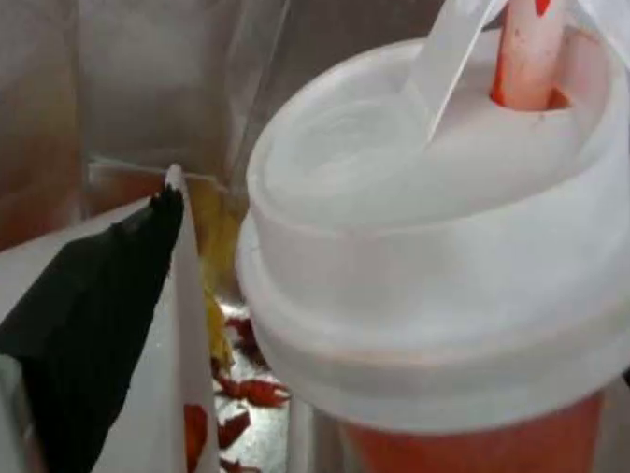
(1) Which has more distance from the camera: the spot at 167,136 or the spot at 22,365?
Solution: the spot at 167,136
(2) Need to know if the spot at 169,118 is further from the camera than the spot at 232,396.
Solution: nope
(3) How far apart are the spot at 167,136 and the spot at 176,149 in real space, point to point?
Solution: 0.9 cm
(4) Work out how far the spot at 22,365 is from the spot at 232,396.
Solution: 34.8 cm
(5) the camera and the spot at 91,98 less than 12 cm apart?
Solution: nope
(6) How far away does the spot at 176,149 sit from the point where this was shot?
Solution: 30.2 cm
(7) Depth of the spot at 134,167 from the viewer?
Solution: 30.9 cm
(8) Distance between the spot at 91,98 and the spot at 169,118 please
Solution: 4.5 cm
